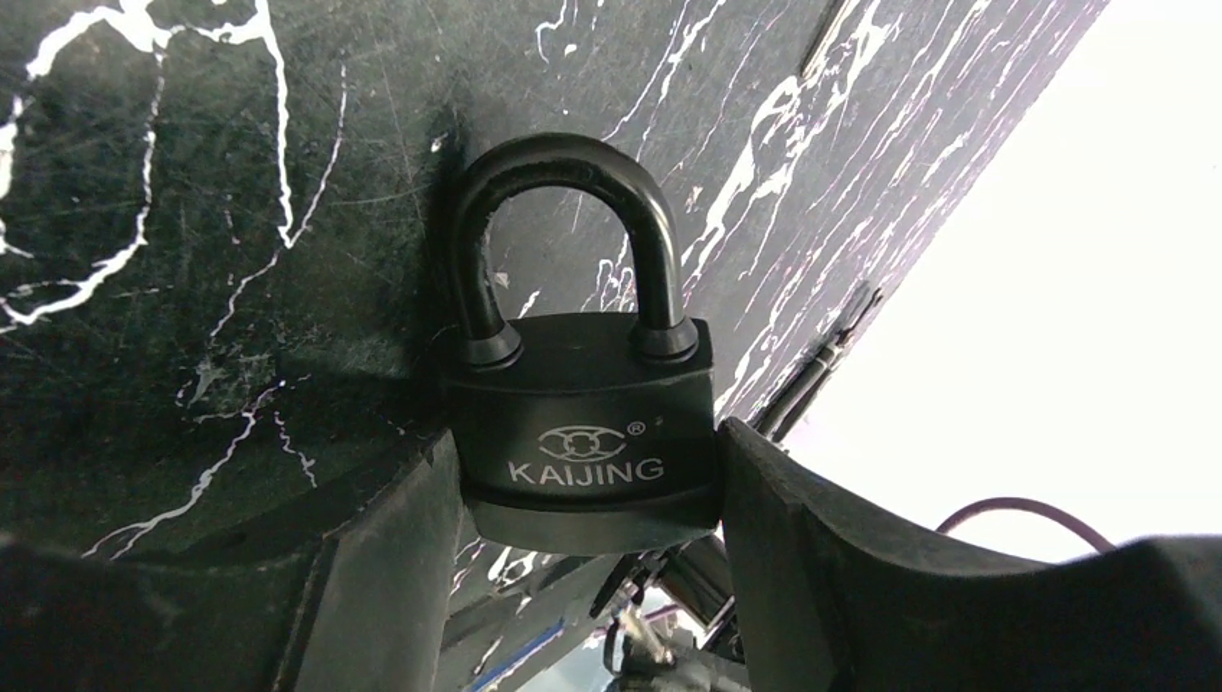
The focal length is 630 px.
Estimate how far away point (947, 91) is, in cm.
31.1
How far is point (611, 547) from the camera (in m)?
0.133
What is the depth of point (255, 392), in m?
0.099
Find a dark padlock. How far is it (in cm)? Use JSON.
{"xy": [578, 389], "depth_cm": 11.3}
